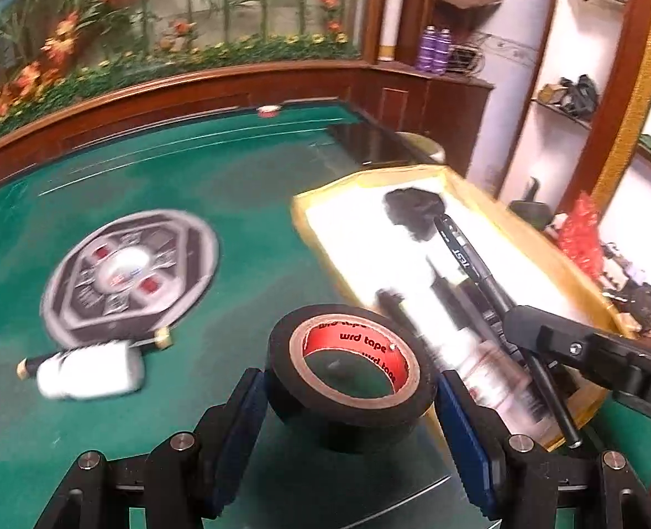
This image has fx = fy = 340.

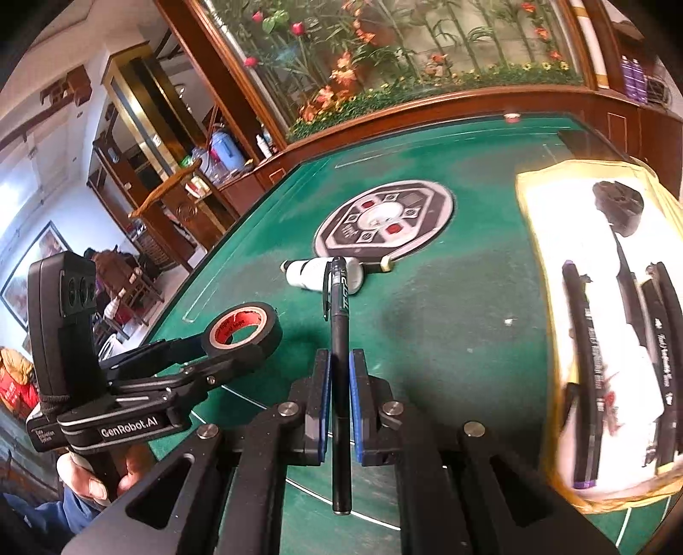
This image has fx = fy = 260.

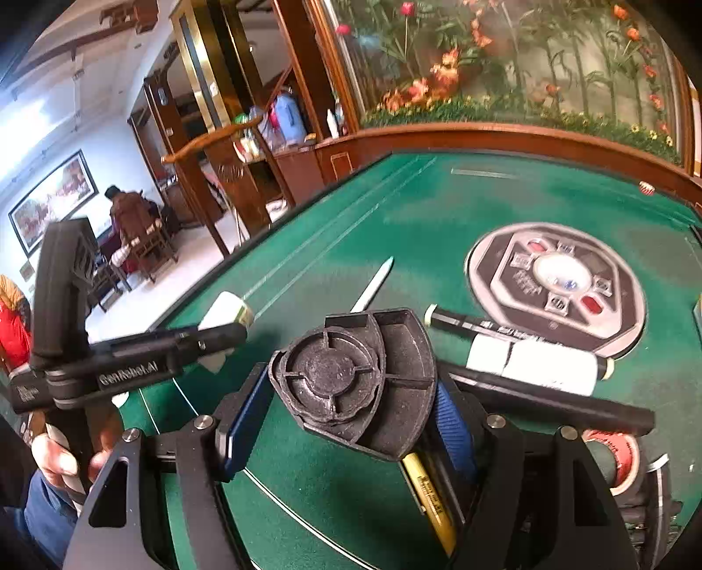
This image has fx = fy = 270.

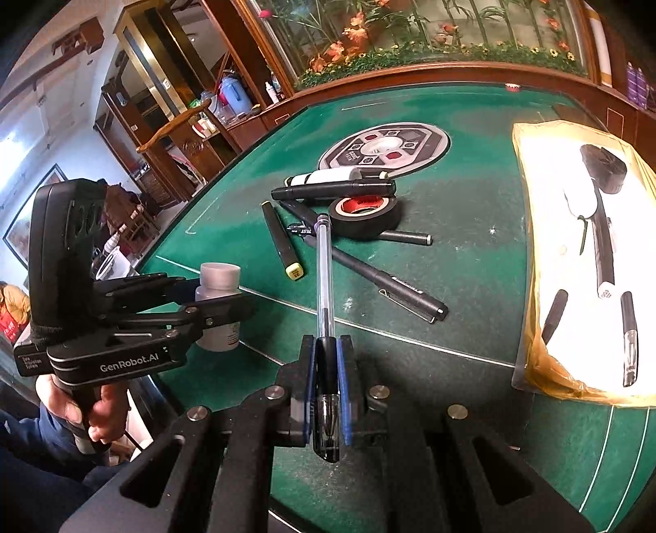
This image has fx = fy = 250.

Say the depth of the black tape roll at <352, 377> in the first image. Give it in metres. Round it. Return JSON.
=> {"result_m": 0.23}
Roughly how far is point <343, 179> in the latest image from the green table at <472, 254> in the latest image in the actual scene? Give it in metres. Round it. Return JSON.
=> {"result_m": 0.14}
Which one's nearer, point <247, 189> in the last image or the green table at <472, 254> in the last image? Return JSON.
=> {"result": "green table at <472, 254> in the last image"}
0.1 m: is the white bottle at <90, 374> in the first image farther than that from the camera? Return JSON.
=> {"result": true}
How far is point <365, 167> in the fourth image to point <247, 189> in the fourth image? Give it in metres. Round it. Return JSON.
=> {"result_m": 0.22}
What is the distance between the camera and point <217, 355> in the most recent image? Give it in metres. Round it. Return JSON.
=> {"result_m": 0.20}
